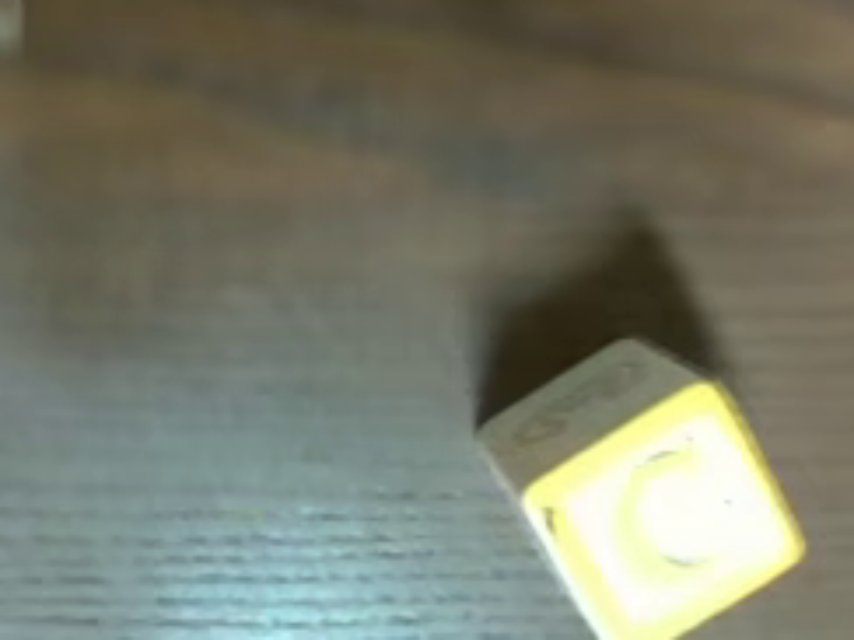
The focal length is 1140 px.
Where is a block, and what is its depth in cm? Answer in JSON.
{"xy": [624, 452], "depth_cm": 14.9}
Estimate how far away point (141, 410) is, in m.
0.169
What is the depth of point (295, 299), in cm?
16.9
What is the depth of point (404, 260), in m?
0.170
